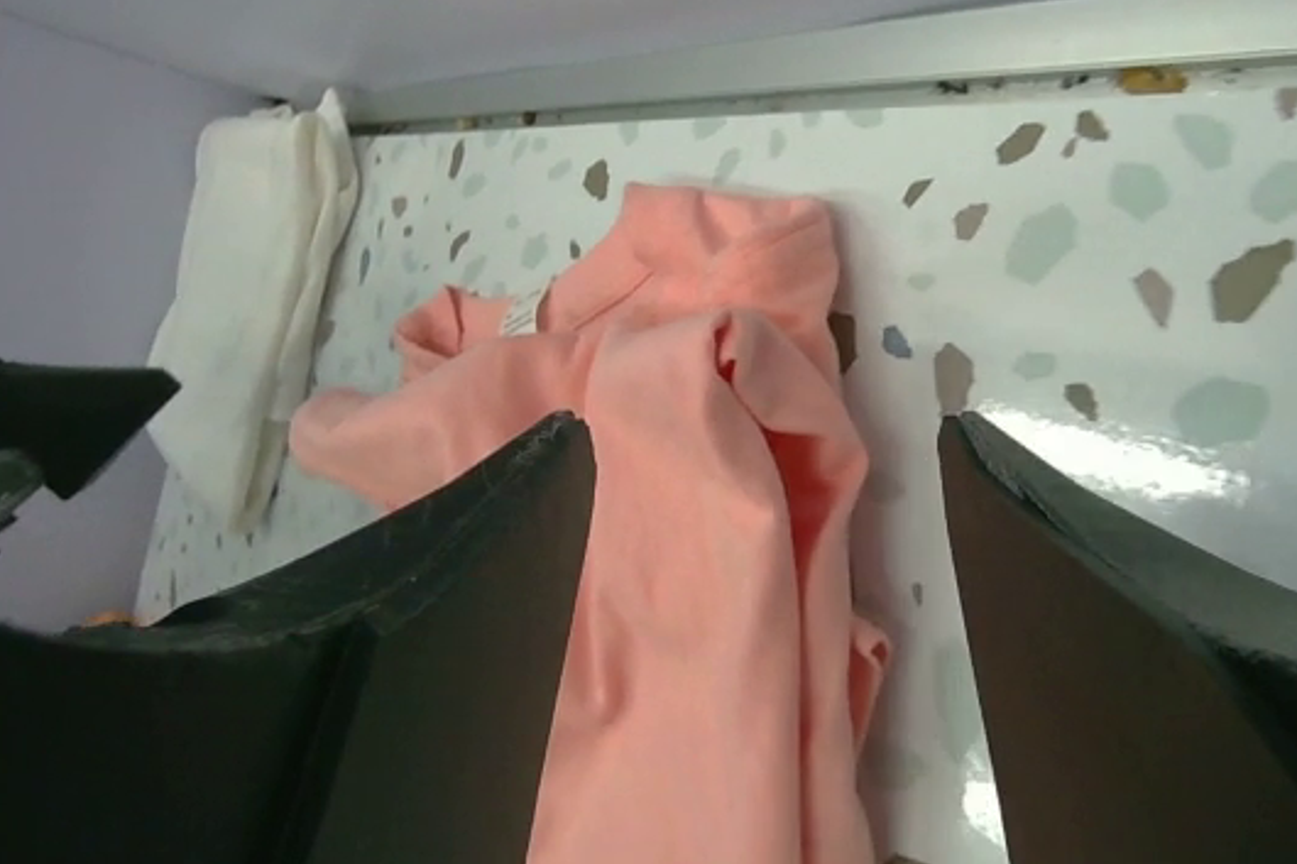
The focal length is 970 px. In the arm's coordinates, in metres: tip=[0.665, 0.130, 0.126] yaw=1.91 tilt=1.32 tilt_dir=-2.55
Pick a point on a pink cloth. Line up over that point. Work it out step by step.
Pink cloth: at (720, 676)
Going straight down, the gripper lands at: (1065, 502)
Offset right in the picture ~ -0.077 m
Offset up in the picture ~ -0.038 m
Picture right, in the arm's axes = (cos(yaw), sin(yaw)) = (cos(1.91), sin(1.91)) = (-0.333, 0.943)
Picture up, in the arm's axes = (-sin(yaw), cos(yaw)) = (-0.943, -0.333)
Move = offset right * picture right + offset up * picture up = -0.077 * (-0.333, 0.943) + (-0.038) * (-0.943, -0.333) = (0.061, -0.060) m
Target = tip + move = (0.665, 0.130) + (0.061, -0.060) = (0.726, 0.070) m
Distance to move = sqrt(0.061**2 + (-0.060)**2) = 0.086 m
Already lined up (within 0.02 m)? 0.086 >= 0.02, so no
